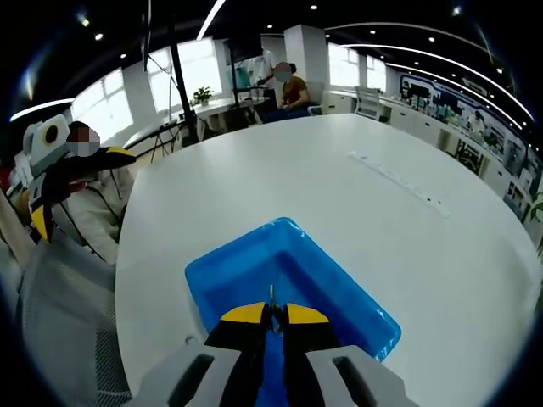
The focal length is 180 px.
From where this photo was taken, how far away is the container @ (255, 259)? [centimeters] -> Close to 20cm.
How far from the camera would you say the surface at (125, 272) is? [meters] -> The surface at (125, 272) sits about 0.21m away.
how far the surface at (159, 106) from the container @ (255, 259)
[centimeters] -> Somewhere around 421cm.
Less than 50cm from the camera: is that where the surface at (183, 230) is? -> Yes
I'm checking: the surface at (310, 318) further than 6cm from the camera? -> Yes
